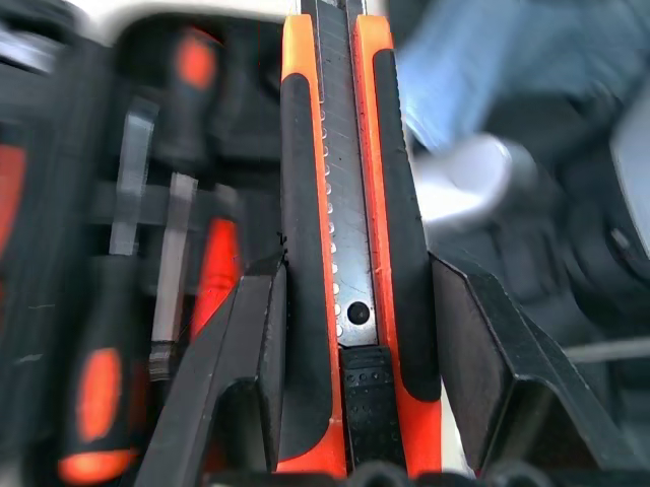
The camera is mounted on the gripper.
Pixel (35, 128) is how far from the camera? About 17.8 cm
How far off is pixel (54, 358) from whoever took this picture? About 14.6 cm
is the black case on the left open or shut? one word Open
How far away does pixel (325, 258) sit from the point where this was shot? About 9.3 cm
What's the range from the camera to the knife at (345, 203)? About 10.6 cm
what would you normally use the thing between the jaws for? It's used for cutting things like cardboard, paper or tape.
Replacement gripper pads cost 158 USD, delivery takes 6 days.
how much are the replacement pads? 158 USD
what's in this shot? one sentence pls A gripper holds an orange and black utility knife, with blurry hand tools in a black case on the left and light blue fabric at the upper right.
